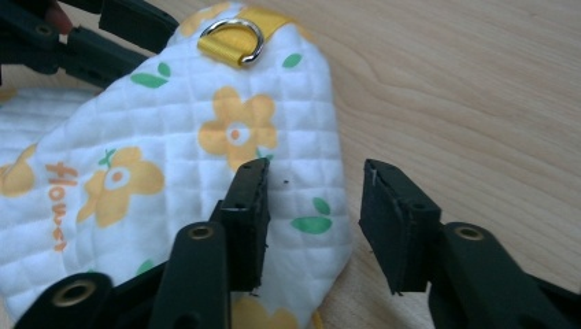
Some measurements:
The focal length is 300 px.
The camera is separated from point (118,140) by 9.1 centimetres.
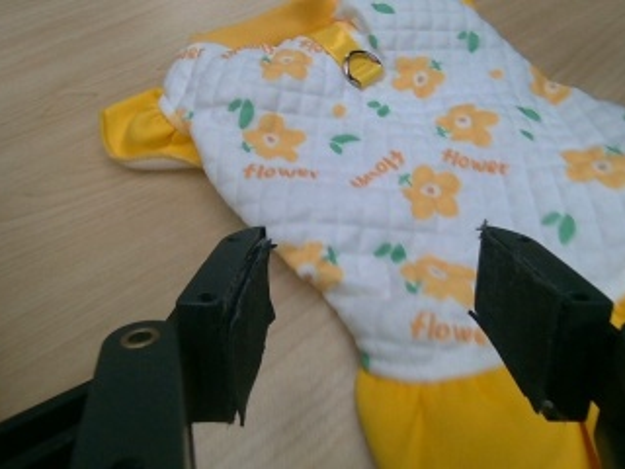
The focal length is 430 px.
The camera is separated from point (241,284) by 8.1 centimetres.
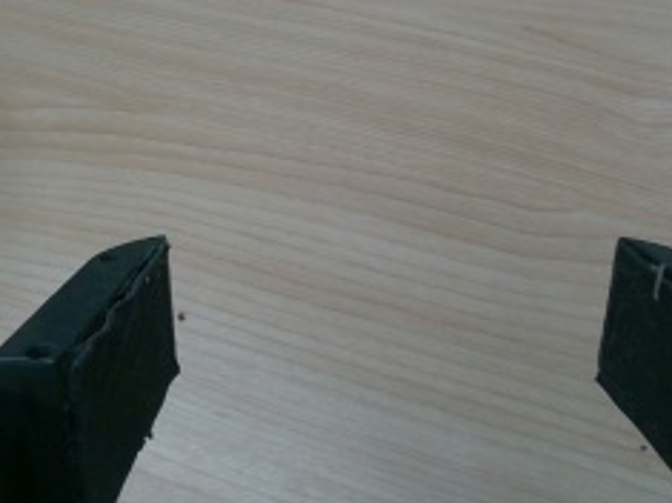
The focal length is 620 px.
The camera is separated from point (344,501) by 14.3 centimetres.
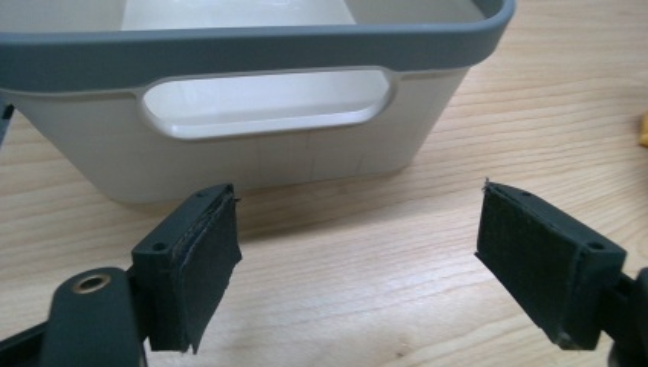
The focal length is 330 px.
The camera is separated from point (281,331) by 12.9 centimetres.
